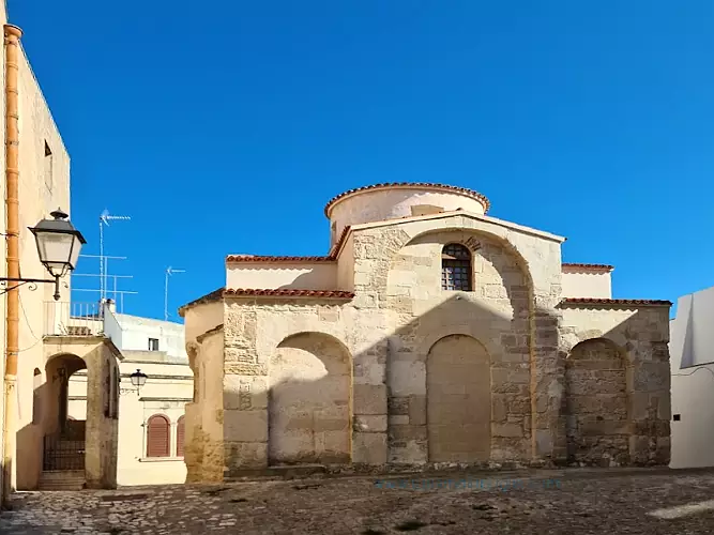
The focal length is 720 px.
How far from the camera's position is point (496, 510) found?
10.2m

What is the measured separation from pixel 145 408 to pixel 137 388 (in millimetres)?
2433

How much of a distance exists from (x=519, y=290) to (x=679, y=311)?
1123 cm

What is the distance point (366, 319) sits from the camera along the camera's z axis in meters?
15.4

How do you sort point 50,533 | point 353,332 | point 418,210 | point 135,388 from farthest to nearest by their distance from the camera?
point 135,388 → point 418,210 → point 353,332 → point 50,533

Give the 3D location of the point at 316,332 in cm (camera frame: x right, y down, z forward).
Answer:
(-86, 136, 1508)

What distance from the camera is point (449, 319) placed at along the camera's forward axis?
15.9m

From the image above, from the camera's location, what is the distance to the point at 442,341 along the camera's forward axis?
15.9 metres

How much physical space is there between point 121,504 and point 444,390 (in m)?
7.27

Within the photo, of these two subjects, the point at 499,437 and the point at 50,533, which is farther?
the point at 499,437

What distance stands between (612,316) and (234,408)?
8.89 meters

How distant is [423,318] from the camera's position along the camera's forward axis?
15.7 metres

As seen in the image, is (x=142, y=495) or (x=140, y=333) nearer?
(x=142, y=495)

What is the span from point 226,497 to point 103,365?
227 inches

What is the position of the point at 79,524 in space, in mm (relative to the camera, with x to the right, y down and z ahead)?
(-3677, 3414, 9478)

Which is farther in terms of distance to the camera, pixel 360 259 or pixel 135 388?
pixel 135 388

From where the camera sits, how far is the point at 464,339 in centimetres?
1597

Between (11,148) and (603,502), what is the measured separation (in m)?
11.2

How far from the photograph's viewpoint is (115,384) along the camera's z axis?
61.3ft

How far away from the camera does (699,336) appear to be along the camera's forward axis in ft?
76.4

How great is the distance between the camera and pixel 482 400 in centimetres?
1586

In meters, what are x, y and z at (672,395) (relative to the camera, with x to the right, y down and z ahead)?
(10.77, 4.36, 24.53)

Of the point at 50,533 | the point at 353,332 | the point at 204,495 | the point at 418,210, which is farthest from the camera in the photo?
the point at 418,210
